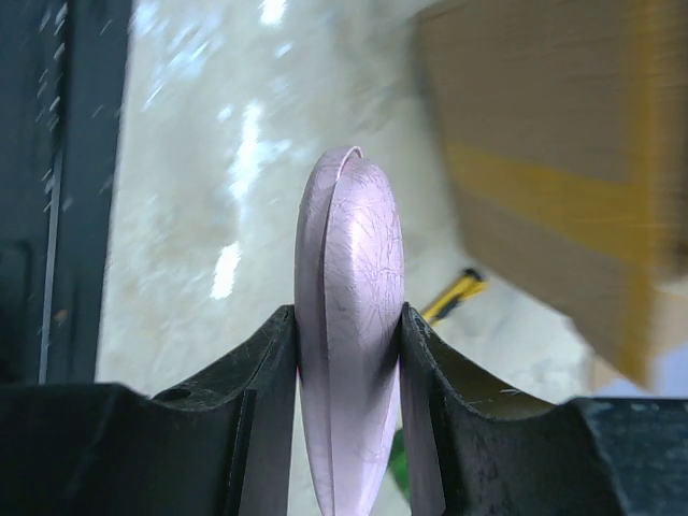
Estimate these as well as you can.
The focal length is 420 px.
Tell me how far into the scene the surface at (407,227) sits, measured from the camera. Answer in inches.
17.3
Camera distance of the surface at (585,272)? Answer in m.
0.281
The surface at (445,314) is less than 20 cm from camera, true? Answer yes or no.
No
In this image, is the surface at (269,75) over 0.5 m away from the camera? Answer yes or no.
No
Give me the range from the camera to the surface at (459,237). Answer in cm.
46.9
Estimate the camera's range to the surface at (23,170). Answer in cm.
29.5
